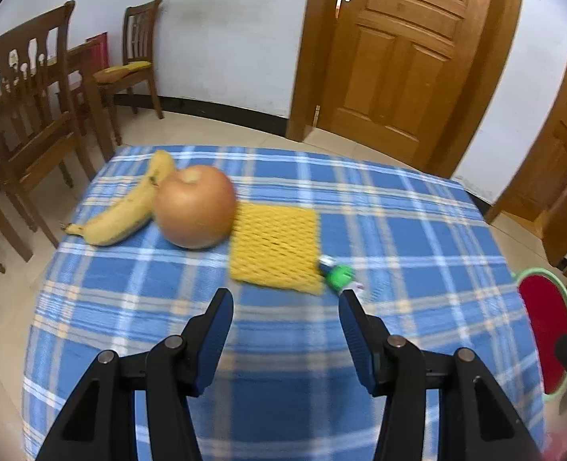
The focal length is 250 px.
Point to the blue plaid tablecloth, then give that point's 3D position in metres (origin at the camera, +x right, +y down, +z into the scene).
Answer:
(392, 247), at (0.112, 0.017, 0.235)

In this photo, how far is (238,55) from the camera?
1.11 metres

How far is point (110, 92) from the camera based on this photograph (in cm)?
97.5

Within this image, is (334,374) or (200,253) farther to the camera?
(200,253)

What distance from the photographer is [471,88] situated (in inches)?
31.80

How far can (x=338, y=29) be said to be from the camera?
100.3cm

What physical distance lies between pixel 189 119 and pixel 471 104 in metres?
1.70

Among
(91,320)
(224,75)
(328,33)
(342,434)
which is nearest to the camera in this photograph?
(342,434)

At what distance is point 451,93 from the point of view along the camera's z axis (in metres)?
0.96

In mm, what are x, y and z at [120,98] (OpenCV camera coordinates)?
(-1373, -1105, 1503)

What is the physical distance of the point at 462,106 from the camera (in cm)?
91.0

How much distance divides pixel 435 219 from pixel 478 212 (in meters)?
0.12

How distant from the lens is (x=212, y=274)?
0.19 metres

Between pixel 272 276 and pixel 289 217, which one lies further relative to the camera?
pixel 289 217

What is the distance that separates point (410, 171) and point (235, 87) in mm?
1306

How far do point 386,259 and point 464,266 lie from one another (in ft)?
0.37

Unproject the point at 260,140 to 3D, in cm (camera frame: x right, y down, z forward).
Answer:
(-13.7, -53.0, 137.1)

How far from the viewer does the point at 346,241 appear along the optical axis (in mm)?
233
